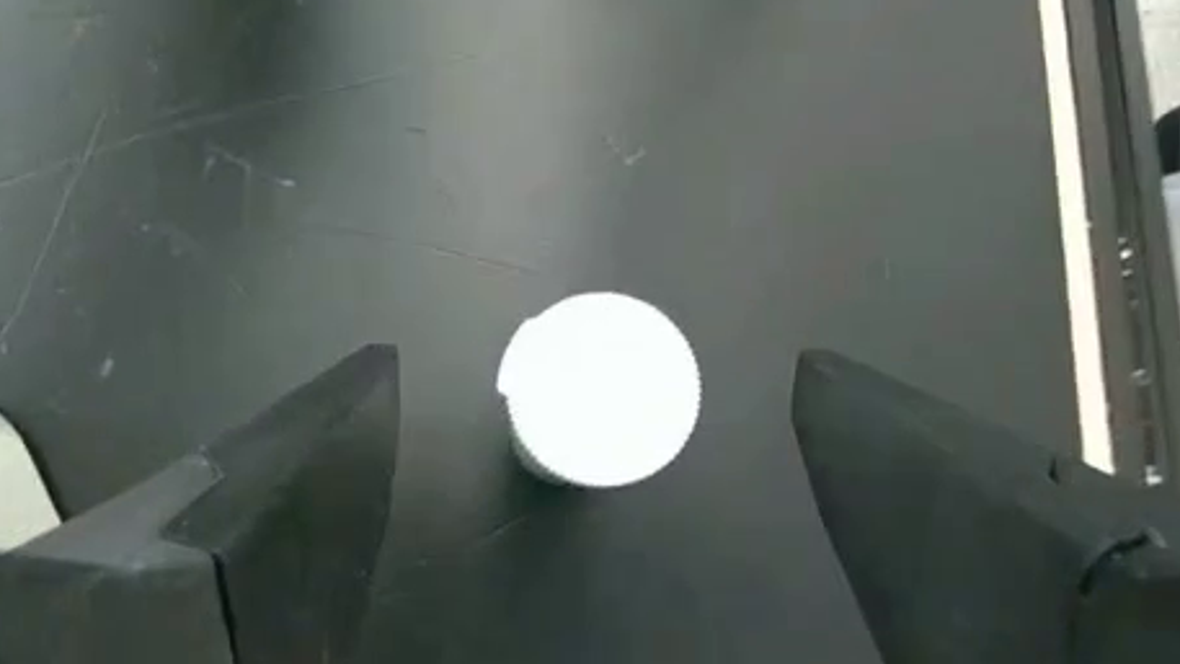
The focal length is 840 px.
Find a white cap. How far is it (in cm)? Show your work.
Pixel: (597, 381)
Opposite edges: (499, 390), (698, 390)
Size in pixels = 698 - 499 = 199 px
Physical size ~ 2.7 cm
Distance = focal length * physical size / size in pixels = 840 * 2.7 / 199 = 11.4 cm
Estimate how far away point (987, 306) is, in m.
0.187
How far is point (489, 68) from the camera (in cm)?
19.6
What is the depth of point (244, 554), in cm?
6.0
